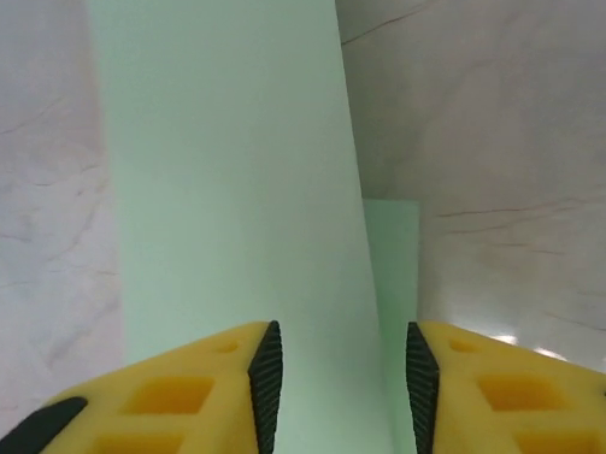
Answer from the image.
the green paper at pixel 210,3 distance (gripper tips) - 9.6 centimetres
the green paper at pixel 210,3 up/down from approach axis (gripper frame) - up: 5.6 centimetres
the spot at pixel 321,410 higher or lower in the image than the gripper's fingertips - lower
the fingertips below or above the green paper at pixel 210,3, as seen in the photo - below
